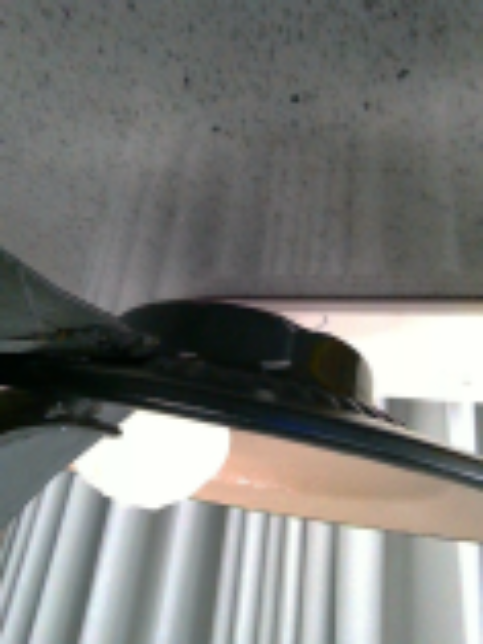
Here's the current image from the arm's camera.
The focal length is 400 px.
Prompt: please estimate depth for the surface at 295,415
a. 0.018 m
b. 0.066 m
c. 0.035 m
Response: b

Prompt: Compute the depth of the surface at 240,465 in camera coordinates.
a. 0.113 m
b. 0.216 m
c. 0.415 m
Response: b

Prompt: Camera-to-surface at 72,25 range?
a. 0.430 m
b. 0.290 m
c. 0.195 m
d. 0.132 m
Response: d

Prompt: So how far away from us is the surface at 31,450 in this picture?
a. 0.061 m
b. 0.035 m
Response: a

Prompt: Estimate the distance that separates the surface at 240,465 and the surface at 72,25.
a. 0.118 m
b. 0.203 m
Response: b

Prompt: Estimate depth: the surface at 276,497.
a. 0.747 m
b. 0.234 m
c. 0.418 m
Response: b

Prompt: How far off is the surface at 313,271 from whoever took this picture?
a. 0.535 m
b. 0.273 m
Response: b

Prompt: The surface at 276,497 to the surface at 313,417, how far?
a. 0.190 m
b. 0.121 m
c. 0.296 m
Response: a

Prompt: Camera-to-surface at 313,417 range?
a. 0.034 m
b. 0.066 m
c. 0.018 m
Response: b

